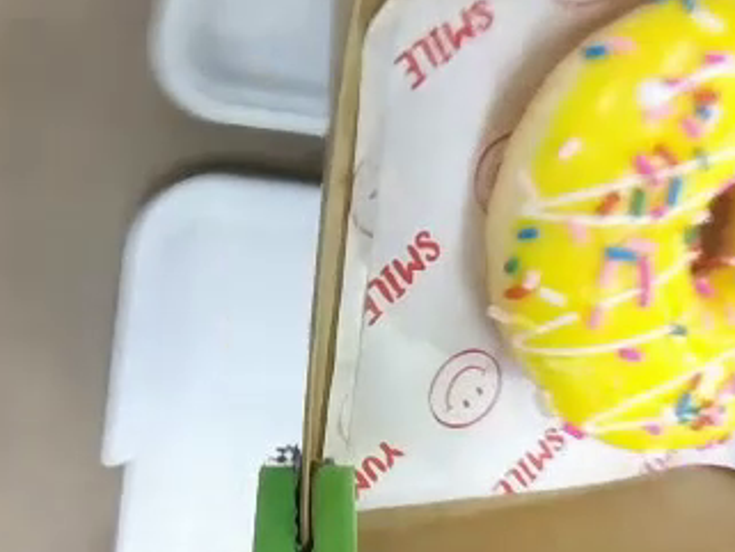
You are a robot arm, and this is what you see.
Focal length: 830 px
Based on this photo, what's the distance between point (149, 223) and point (85, 305), in centimeters? around 7 centimetres
Can you tell if point (273, 550) is closer to the camera than point (296, 101)? yes
Judging from the image, how far is point (46, 489) from point (1, 95), in centimeters? around 25 centimetres
What depth would a depth sensor at the camera report for point (72, 312), in centimeters? around 46 centimetres
quick check: point (1, 95) or point (46, 489) closer to cam? point (1, 95)
how far away is point (149, 223) from the camera in this shot
I need it in centimeters. around 43 centimetres
Please tell me the depth of point (85, 305) as seen from the camera. I need it in centimeters. around 46 centimetres
